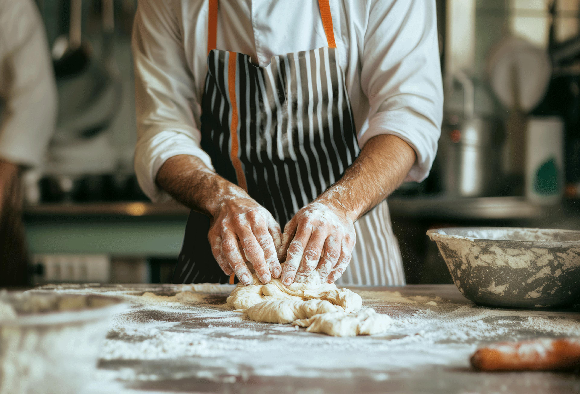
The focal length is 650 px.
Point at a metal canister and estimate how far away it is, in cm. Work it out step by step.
Position in the image: (467, 157)
Endpoints: (465, 196), (468, 119)
Span in the image = √((468 - 465)² + (196 - 119)²) = 77 px
Real span ≈ 26.1 cm
Distance = focal length · real span / span in the image = 650 · 26.1 / 77 = 220.3 cm
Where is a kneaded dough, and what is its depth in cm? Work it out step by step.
Position in the image: (308, 307)
Endpoints: (231, 294), (391, 321)
Span in the image = √((391 - 231)² + (321 - 294)²) = 162 px
Real span ≈ 24.8 cm
Distance = focal length · real span / span in the image = 650 · 24.8 / 162 = 99.5 cm
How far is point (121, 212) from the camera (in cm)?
194.1
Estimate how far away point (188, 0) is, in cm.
135.9
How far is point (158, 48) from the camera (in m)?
1.406
